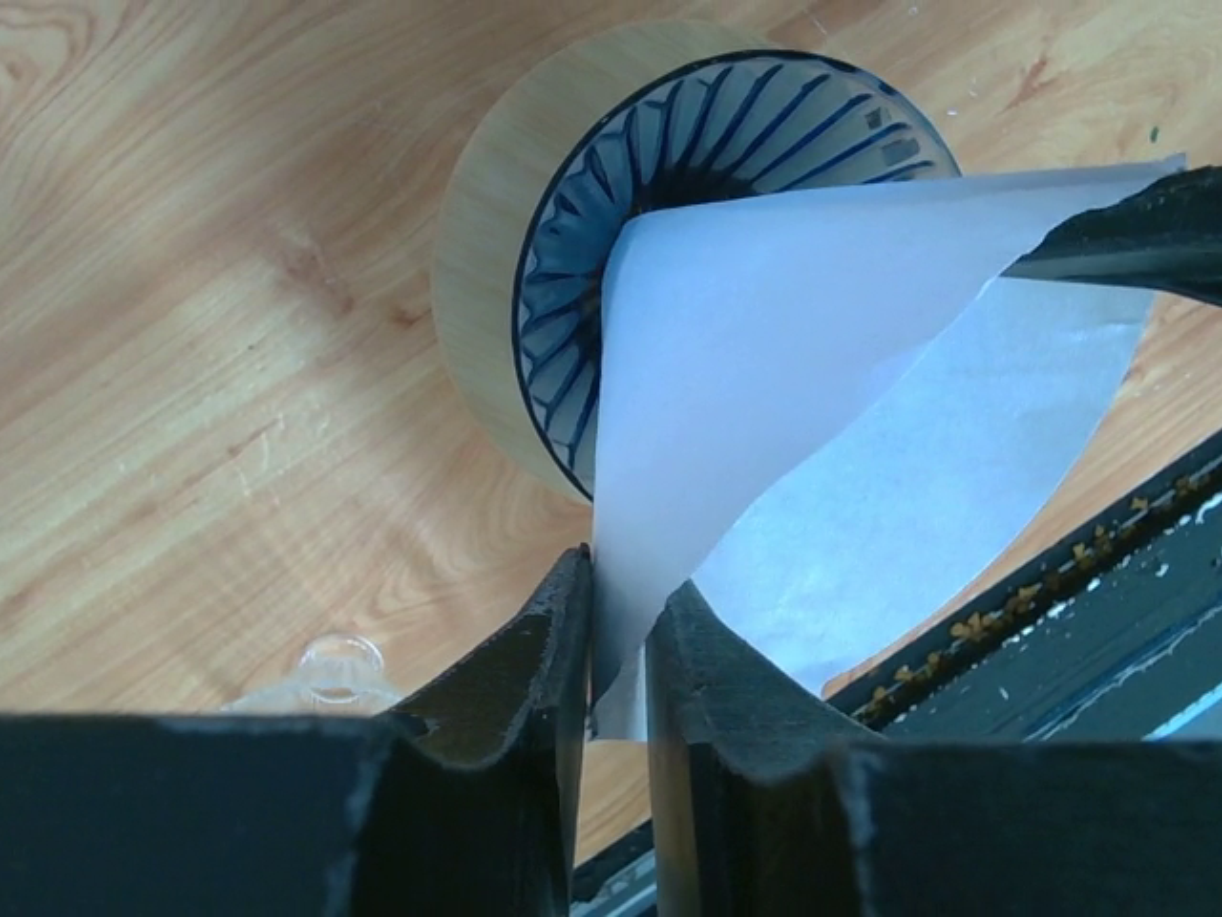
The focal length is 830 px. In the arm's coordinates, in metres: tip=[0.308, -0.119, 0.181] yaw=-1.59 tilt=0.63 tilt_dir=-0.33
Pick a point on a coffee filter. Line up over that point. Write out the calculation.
Coffee filter: pixel (795, 363)
Where the gripper would land: (518, 380)
Offset right in the image ≈ 0.025 m
Offset up in the image ≈ 0.037 m
Image right, in the arm's axes = (cos(yaw), sin(yaw)) = (cos(-1.59), sin(-1.59)) = (-0.019, -1.000)
Image up, in the arm's axes = (-sin(yaw), cos(yaw)) = (1.000, -0.019)
Move = offset right × image right + offset up × image up = 0.025 × (-0.019, -1.000) + 0.037 × (1.000, -0.019) = (0.037, -0.026) m
Goal = tip + move = (0.308, -0.119) + (0.037, -0.026) = (0.345, -0.145) m
Length of the move = √(0.037² + (-0.026)²) = 0.045 m
Lined up before moving (within 0.02 m)? 0.045 ≥ 0.02, so no
